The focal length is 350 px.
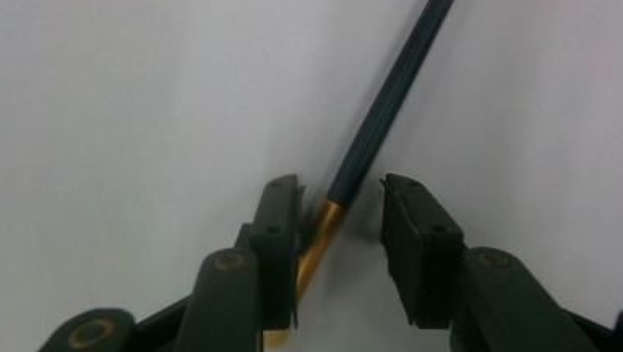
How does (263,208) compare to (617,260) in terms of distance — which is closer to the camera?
(263,208)

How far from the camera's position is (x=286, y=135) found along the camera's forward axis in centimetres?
10.7

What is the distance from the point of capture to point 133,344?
55 millimetres

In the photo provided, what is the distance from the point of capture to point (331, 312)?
11.1 cm

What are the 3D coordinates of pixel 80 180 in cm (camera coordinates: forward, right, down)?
(10.7, -7.1, 0.2)

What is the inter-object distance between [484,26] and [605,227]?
0.243ft

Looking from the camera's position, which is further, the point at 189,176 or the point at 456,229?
the point at 189,176

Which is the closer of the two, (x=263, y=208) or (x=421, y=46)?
(x=263, y=208)

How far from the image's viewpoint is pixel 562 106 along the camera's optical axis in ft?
0.36

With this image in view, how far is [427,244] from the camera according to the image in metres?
0.07

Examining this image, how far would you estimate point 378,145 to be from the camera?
0.10 m

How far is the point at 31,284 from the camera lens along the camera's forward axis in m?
0.11

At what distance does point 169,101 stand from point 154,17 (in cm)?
2.5

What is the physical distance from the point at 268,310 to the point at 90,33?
0.316 ft

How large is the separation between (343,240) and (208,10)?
0.08 m

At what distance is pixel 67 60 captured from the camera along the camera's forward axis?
10.5 centimetres

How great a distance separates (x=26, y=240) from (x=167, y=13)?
3.24 inches

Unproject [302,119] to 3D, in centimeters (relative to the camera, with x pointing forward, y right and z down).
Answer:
(10.7, -0.3, -1.7)

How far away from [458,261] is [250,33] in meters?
0.08

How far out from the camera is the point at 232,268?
0.06m

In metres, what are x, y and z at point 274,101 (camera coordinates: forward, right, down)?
(0.107, -0.011, -0.022)
